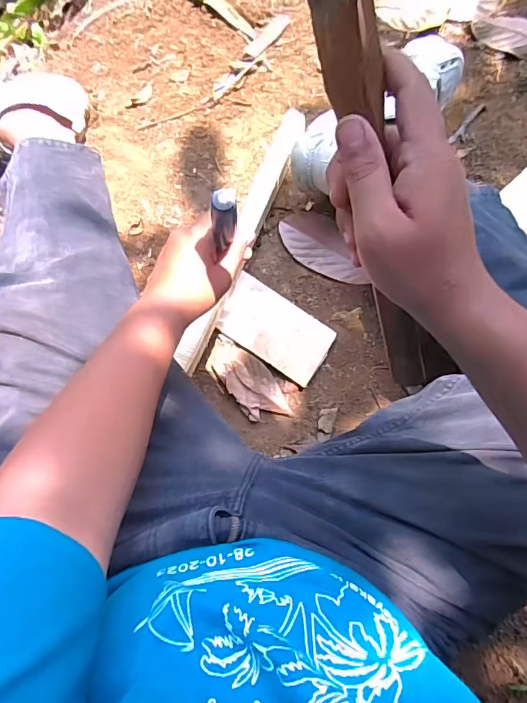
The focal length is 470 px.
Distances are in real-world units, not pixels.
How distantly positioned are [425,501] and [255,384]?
29.6 centimetres

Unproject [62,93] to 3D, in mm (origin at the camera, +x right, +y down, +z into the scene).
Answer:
(-329, -423, 764)

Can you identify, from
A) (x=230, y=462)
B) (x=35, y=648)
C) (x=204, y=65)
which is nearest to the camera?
(x=35, y=648)

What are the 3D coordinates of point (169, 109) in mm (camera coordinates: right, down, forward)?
(-159, -411, 791)

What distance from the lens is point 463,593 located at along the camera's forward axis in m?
0.390

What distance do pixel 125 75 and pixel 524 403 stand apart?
88.6cm

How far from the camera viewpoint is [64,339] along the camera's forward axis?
0.511 m

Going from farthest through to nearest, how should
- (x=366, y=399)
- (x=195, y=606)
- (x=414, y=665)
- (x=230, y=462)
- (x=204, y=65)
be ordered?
(x=204, y=65) → (x=366, y=399) → (x=230, y=462) → (x=195, y=606) → (x=414, y=665)

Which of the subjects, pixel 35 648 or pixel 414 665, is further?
pixel 414 665

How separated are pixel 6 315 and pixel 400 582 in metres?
0.468

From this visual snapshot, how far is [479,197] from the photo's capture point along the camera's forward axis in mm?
577

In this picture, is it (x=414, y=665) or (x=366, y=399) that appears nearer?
(x=414, y=665)

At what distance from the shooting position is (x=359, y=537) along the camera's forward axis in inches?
16.31

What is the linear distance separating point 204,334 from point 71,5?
1536mm

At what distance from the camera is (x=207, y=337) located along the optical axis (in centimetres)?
63.2

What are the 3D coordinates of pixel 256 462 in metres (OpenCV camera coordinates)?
(-0.007, 0.112, 0.470)

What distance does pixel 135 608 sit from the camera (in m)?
0.312

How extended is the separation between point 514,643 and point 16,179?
2.906ft

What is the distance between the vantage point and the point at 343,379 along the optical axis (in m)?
0.655

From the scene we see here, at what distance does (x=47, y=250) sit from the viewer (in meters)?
0.597

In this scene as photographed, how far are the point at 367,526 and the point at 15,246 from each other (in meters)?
0.556

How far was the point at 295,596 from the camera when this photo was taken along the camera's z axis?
0.304 metres

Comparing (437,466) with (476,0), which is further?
(476,0)
